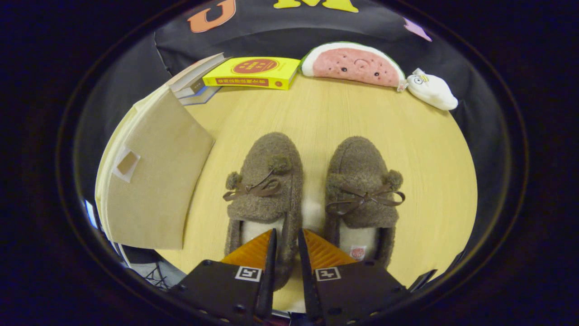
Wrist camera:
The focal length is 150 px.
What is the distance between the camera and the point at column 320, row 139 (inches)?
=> roughly 9.5 inches
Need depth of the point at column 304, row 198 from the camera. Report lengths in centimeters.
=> roughly 19.2 centimeters
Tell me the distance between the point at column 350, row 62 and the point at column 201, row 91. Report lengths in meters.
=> roughly 0.432 meters
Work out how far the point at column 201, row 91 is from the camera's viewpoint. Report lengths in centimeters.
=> roughly 31.6 centimeters
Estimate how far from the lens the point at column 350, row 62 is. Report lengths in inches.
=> roughly 10.3 inches
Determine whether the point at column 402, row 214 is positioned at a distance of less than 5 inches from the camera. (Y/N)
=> N
